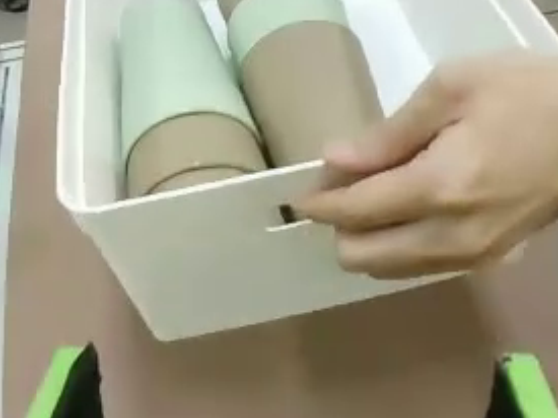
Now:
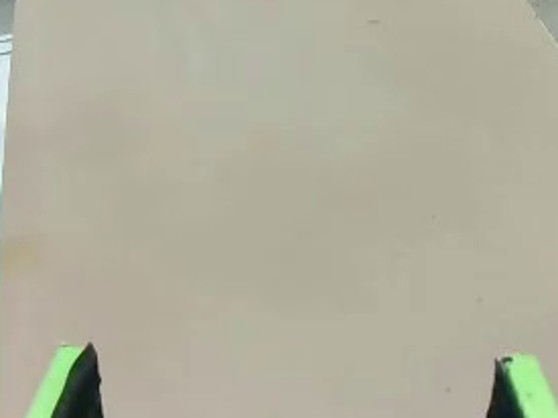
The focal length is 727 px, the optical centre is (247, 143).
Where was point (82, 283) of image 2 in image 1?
[89, 274]
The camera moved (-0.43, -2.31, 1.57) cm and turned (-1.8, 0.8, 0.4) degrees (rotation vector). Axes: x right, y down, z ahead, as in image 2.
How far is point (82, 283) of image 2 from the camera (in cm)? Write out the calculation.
In image 1: (89, 274)
Lens distortion: small
Corrected for the turn = (89, 274) rotated by (1.8, -0.8, -0.4) degrees = (80, 252)
Shift in y = 252 - 283 = -31 px
Pixels from centre = 252 - 143 = 109 px
Depth = (focal length * move down - pixels from centre * move ahead) / shift = (727 * (-2.31) - 109 * 1.57) / (-31) = (-1679.37 - 171.13) / (-31) = -1850.5 / (-31) = 59.7 cm
